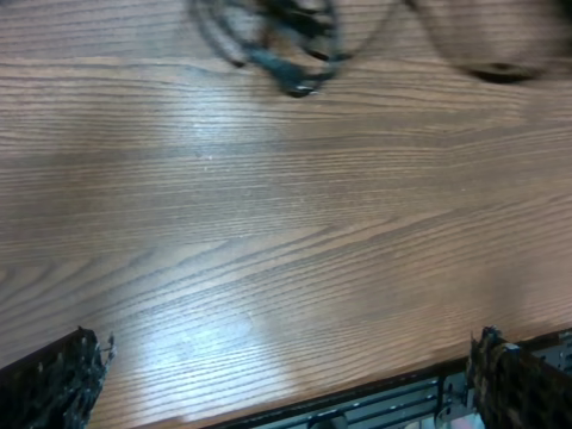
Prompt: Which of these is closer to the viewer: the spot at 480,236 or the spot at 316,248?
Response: the spot at 316,248

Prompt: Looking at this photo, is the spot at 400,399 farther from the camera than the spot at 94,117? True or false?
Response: true

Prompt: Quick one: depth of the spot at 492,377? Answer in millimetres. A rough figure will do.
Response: around 89 mm

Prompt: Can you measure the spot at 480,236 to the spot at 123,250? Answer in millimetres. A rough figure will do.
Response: around 399 mm

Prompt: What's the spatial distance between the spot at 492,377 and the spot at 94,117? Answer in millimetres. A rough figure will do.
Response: around 325 mm

